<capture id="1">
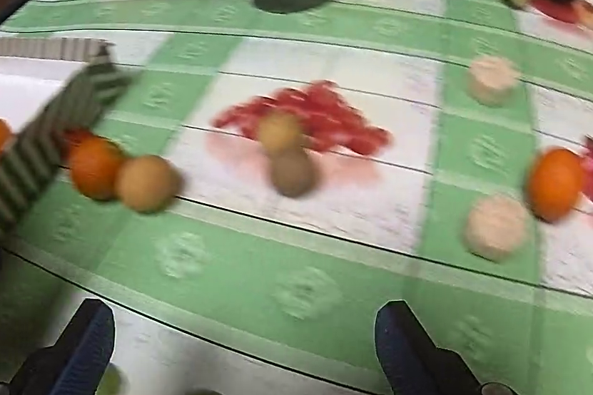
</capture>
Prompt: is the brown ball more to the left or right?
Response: Left.

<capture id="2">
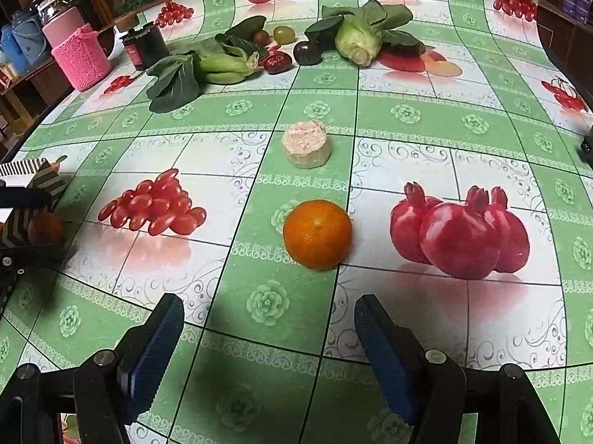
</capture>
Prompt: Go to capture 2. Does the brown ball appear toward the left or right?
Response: Left.

